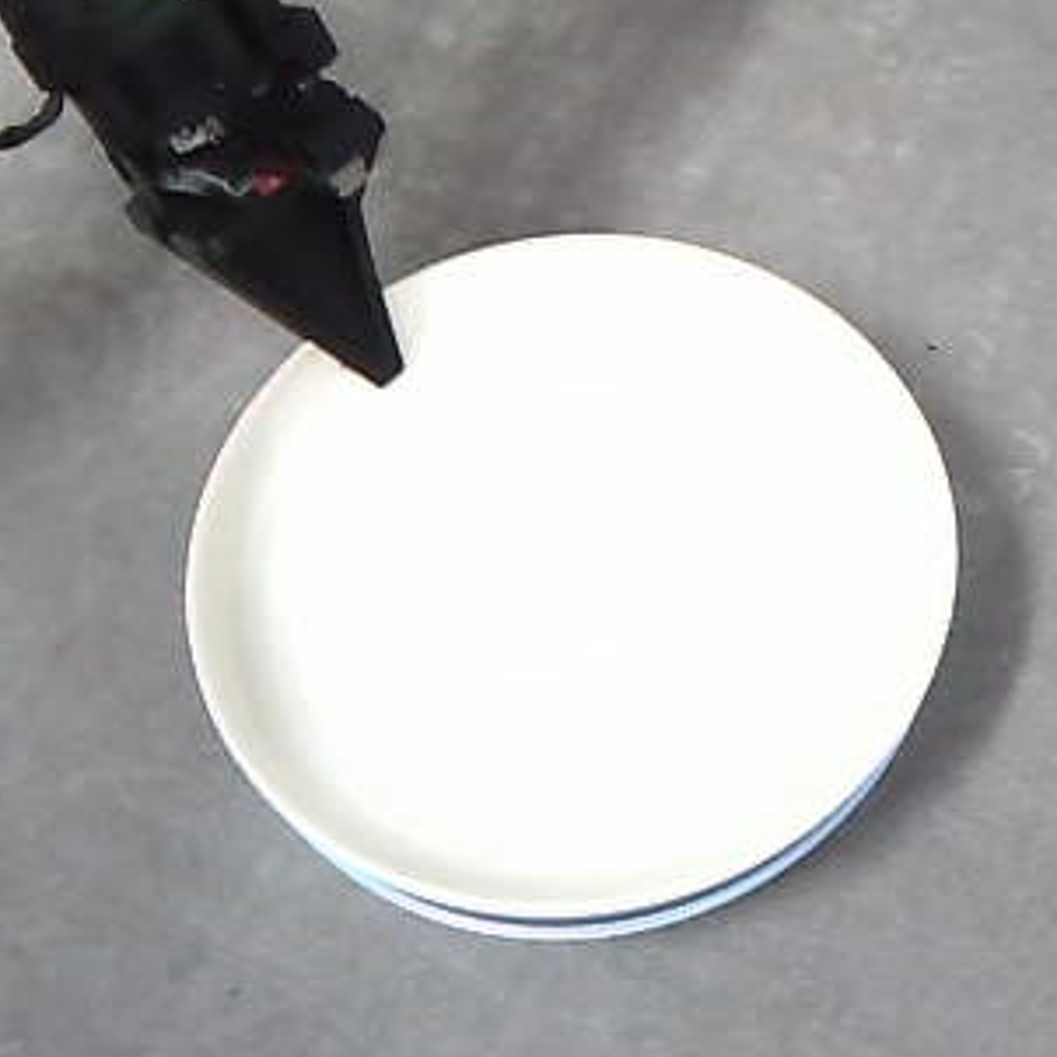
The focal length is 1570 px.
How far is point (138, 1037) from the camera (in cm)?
41.8
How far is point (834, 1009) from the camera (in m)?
0.388
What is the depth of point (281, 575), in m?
0.458
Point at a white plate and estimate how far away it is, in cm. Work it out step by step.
Location: (568, 614)
Edges: (260, 789), (886, 372)
Size in pixels = sqrt((886 - 260)**2 + (789 - 372)**2) = 752 px
Actual size ~ 20.3 cm
Distance = focal length * actual size / size in pixels = 1570 * 20.3 / 752 = 42.4 cm
